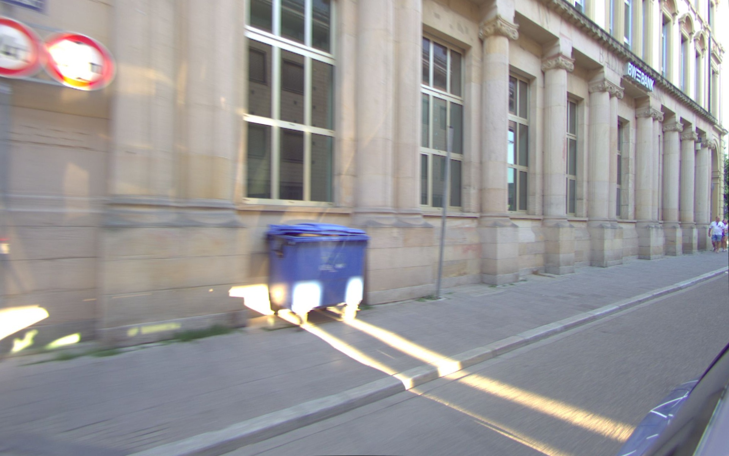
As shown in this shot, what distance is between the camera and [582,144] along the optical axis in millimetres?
12558

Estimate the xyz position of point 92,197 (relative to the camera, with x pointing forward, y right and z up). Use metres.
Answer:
(4.47, -3.17, 0.30)

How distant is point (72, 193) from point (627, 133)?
706 inches

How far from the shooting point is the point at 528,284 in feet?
27.9

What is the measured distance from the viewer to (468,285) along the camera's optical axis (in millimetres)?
8125

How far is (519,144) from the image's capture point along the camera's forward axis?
1051 centimetres

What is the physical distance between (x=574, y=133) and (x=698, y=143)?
13.8 meters

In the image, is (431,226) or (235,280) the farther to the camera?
(431,226)

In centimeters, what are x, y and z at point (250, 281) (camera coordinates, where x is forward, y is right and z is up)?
(546, -157, -80)

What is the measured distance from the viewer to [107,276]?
4068 mm

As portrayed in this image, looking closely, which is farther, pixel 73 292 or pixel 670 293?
pixel 670 293

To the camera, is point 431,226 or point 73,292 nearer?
point 73,292

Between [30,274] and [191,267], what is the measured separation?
5.22ft

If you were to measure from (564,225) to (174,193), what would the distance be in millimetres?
9781

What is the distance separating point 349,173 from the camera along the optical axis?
22.3ft

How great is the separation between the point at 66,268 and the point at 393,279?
455 cm

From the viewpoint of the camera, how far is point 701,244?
62.4ft

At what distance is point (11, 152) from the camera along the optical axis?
4048 millimetres

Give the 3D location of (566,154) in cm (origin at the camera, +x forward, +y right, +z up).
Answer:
(1059, 580, 186)

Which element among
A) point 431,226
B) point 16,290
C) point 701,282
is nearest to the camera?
point 16,290

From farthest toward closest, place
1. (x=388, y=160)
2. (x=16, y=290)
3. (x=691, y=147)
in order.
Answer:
1. (x=691, y=147)
2. (x=388, y=160)
3. (x=16, y=290)

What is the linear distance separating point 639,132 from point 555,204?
26.6 ft

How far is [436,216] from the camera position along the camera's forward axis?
8.00 meters
